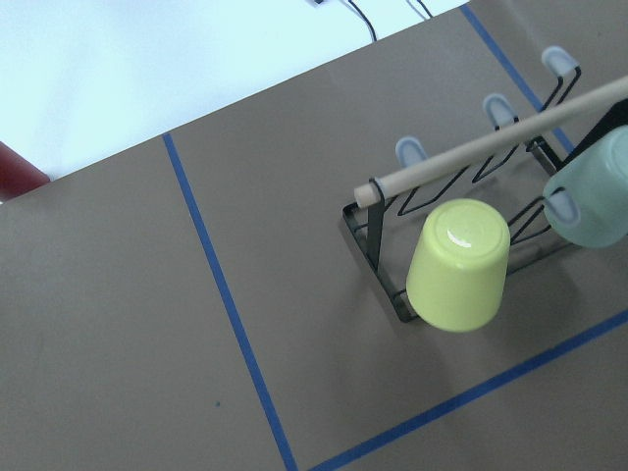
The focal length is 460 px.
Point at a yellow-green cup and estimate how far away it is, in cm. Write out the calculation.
Pixel: (458, 265)
Edges: (414, 252), (506, 277)
Size in pixels = √((506 − 414)² + (277 − 252)²) = 95 px
Real size ≈ 6.6 cm
Distance = focal length × real size ÷ size in pixels = 460 × 6.6 ÷ 95 = 32.0 cm
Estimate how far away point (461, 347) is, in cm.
44.3
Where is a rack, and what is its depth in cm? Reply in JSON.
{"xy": [378, 245], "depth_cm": 41.6}
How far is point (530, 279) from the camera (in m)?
0.459
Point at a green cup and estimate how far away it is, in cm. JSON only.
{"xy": [599, 201], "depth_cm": 34.0}
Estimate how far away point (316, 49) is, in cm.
69.8
